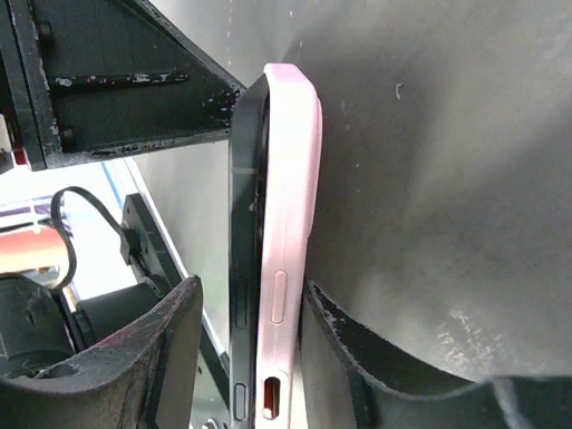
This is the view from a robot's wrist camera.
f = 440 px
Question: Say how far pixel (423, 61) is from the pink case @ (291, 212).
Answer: 5.6cm

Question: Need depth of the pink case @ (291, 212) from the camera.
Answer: 11.3cm

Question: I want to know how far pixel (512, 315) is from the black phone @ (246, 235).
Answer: 7.3cm

